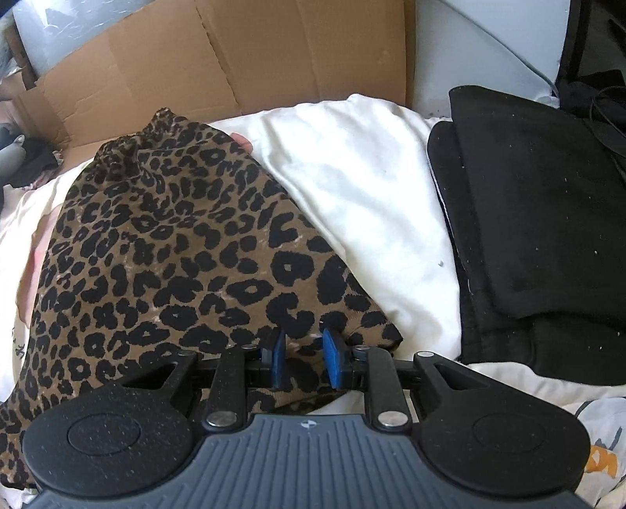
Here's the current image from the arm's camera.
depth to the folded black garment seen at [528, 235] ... 6 in
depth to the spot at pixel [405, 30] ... 8 in
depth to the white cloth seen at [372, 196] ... 8 in
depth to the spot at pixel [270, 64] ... 11 in
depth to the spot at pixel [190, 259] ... 8 in
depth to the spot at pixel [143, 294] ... 7 in
